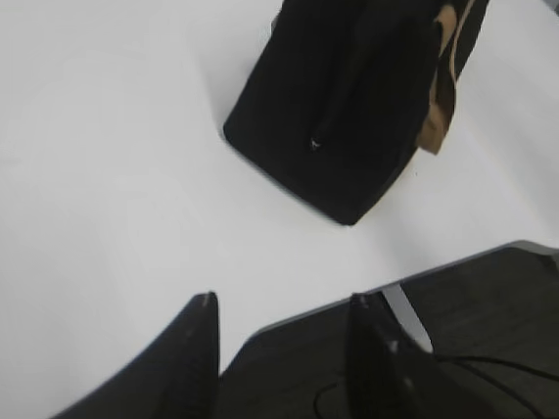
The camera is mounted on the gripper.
Input: What's the spacing between the jaw tips and the bag near (x=307, y=91), in metres?
Output: 0.253 m.
